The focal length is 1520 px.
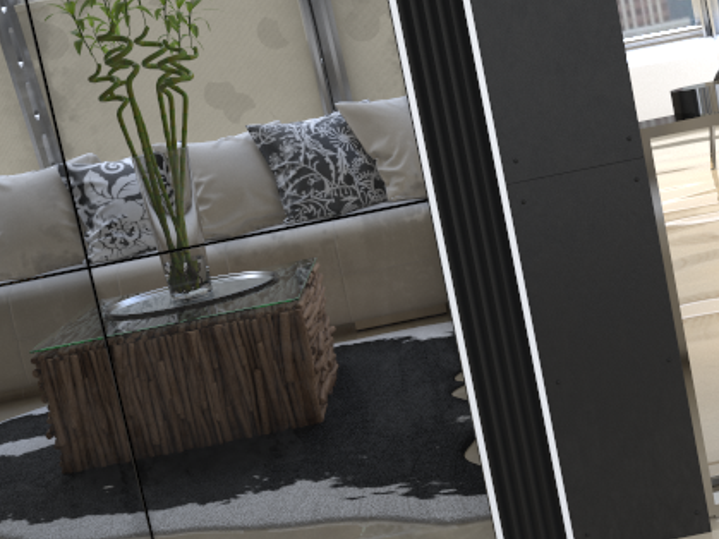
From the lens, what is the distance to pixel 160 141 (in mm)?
3120

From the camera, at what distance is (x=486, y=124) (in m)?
3.09

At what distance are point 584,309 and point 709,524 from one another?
539 mm

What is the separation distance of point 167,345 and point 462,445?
647 mm

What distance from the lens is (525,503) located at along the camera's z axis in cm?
321

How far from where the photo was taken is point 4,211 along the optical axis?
315 centimetres

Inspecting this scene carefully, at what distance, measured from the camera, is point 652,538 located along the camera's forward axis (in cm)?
320

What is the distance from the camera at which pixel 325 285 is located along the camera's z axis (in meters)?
3.15

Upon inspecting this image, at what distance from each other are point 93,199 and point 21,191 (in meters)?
0.15

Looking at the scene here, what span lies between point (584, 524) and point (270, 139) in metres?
1.04

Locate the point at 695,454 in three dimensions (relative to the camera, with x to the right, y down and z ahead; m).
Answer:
(0.71, 0.39, 3.18)

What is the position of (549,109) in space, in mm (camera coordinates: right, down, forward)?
(389, -327, 3083)

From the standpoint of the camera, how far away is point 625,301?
3135 millimetres

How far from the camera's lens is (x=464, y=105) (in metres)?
3.10

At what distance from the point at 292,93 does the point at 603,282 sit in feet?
2.45

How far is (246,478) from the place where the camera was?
3.21 meters

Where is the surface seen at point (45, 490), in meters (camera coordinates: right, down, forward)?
(-0.65, 0.46, 3.23)

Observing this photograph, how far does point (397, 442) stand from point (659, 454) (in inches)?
21.8
